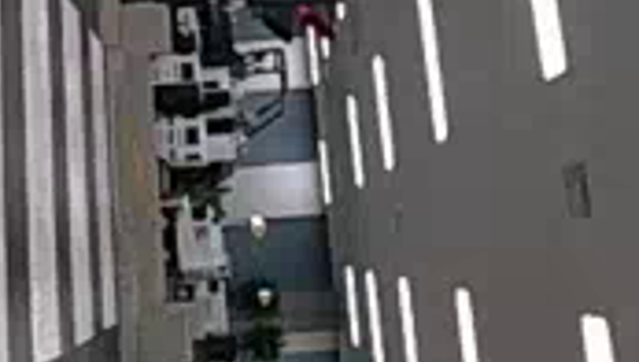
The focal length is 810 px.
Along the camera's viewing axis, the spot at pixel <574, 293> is 444.7 cm out.
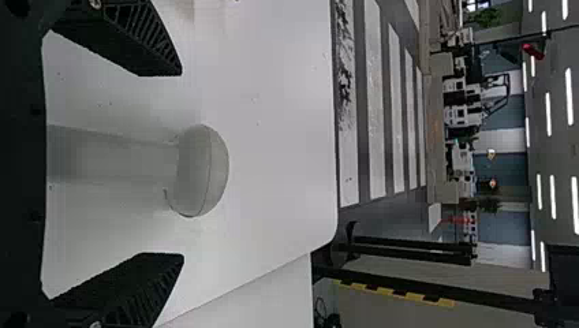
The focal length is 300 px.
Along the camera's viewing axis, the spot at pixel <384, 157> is 346.1 cm out.
